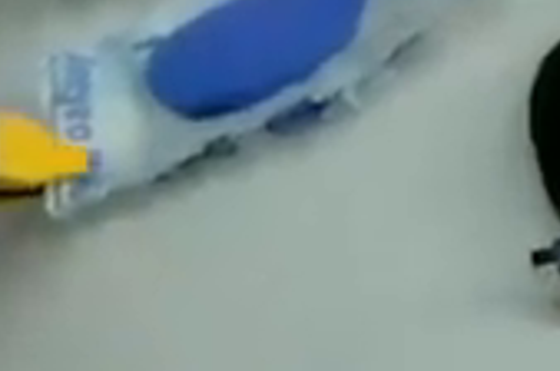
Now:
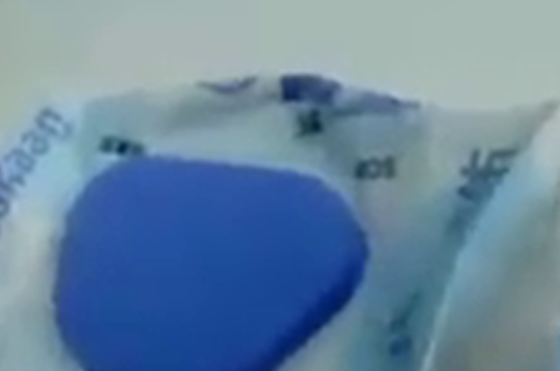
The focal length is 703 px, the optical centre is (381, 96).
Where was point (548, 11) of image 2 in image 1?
out of view
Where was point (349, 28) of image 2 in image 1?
out of view
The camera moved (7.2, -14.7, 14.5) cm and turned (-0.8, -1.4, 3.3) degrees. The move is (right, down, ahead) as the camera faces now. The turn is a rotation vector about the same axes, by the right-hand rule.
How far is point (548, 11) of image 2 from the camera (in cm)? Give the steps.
In image 1: out of view, so can't triangulate
Estimated depth ≈ 21.1 cm
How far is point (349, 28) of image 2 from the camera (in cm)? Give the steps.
In image 1: out of view, so can't triangulate
Estimated depth ≈ 24.3 cm
